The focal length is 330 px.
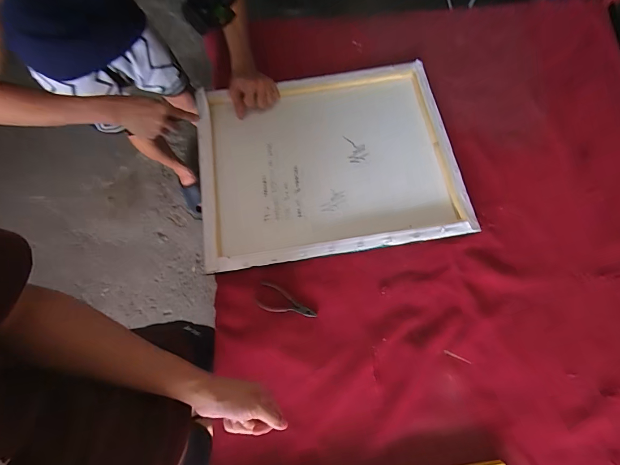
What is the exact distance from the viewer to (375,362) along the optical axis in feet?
1.810

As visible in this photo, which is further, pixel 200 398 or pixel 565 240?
pixel 565 240

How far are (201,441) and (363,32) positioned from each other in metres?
0.930

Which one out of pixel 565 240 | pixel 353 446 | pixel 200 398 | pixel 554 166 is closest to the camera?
pixel 200 398

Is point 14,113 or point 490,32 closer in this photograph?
point 14,113

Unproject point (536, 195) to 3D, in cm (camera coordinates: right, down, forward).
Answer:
(47.0, -7.6, 67.9)

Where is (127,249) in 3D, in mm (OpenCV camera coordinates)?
(-779, 74, 1399)

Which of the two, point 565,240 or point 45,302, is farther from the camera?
point 565,240

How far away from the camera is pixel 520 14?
0.835 m

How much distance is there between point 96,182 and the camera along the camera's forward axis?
1507mm

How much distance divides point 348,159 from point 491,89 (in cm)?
38.4

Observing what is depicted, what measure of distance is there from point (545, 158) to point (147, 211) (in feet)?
4.617

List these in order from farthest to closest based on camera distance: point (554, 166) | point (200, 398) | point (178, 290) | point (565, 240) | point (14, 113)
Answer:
point (178, 290)
point (554, 166)
point (565, 240)
point (14, 113)
point (200, 398)

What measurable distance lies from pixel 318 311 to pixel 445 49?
651 mm

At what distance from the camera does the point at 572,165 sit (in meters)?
0.713

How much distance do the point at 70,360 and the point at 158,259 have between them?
107.0cm

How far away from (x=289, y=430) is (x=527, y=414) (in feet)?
1.256

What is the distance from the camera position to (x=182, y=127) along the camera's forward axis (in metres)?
1.485

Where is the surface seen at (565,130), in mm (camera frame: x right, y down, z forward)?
(577, -230, 739)

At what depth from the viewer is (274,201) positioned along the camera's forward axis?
25.37 inches

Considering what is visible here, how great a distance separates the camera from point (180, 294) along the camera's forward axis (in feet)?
4.387

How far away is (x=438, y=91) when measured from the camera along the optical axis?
2.389 feet

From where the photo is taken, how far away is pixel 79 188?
1512mm
